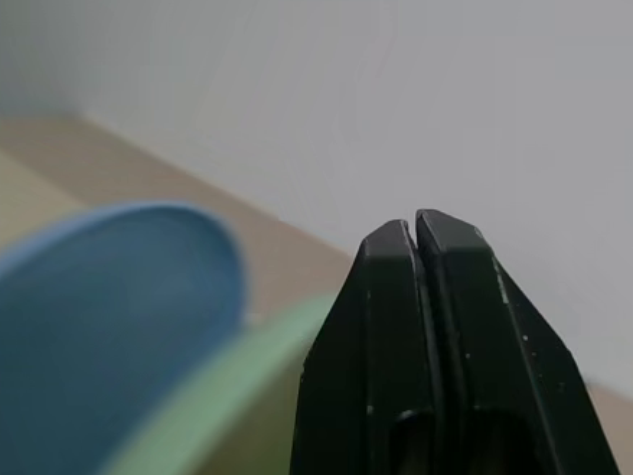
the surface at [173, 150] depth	90.3 cm
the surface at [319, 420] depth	6.0 cm
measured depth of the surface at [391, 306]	6.8 cm
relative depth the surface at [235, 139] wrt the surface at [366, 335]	77.4 cm
